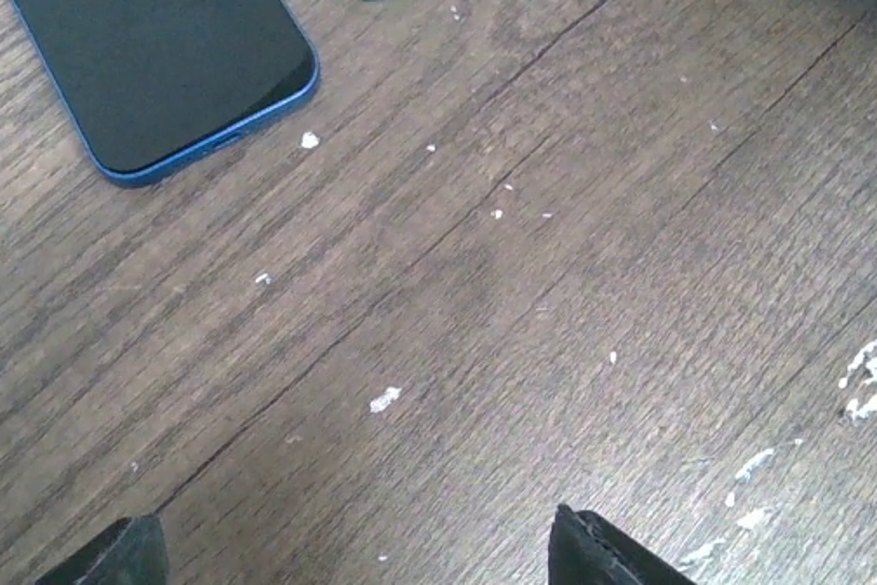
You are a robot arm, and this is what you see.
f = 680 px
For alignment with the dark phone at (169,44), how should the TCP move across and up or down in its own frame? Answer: 0.055 meters left, 0.058 meters up
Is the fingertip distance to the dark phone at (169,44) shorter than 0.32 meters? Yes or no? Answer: yes
